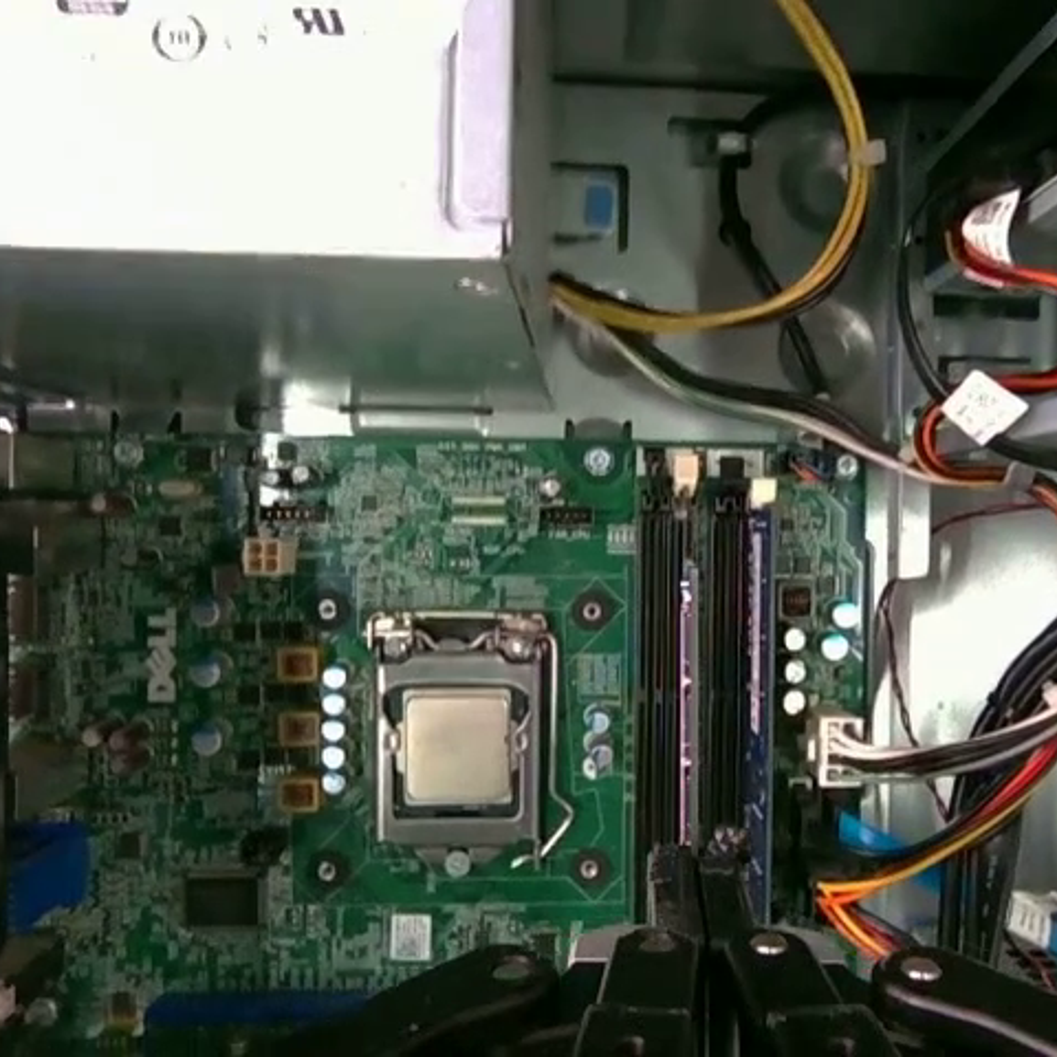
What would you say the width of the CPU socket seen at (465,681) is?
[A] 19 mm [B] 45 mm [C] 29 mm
[B]
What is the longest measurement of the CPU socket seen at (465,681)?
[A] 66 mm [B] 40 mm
[A]
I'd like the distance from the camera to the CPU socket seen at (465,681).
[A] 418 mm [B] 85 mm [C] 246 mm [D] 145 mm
[C]
